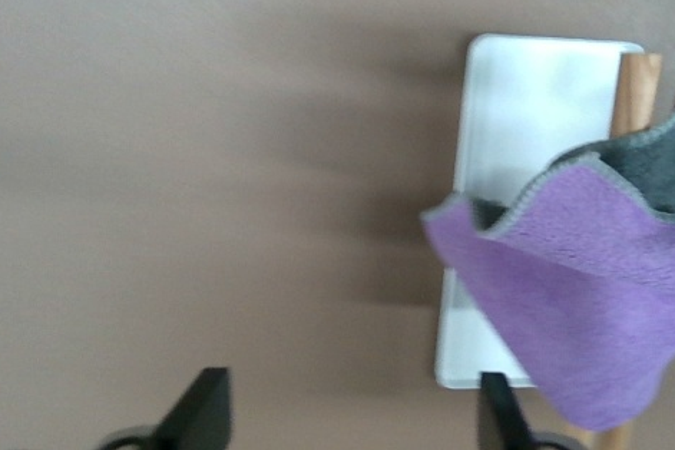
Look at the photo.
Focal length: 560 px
What lateral correction lines the TCP up with the towel at pixel [599, 297]? Round it. Tell me briefly.
=> Should be 10 cm right.
Still short of the towel at pixel [599, 297] after the jaws advance 4 cm straight ahead? Reply YES or NO.
=> YES.
How far up or down in the gripper frame must the TCP shift to be aligned with the towel at pixel [599, 297]? Round it. Tell me briefly.
=> 2 cm up in the tool frame.
